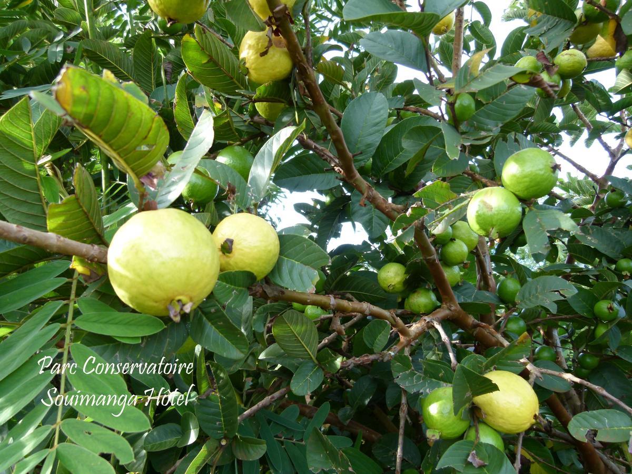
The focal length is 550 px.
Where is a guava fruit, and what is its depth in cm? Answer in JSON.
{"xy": [163, 262], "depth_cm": 32.4}
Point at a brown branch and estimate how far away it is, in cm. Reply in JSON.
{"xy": [328, 304], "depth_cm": 47.3}
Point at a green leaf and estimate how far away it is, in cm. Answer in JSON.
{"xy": [119, 130], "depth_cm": 31.8}
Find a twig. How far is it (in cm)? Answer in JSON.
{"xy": [263, 403], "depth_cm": 55.7}
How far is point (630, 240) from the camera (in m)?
0.711
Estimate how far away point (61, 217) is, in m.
0.355
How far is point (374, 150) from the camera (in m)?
0.601
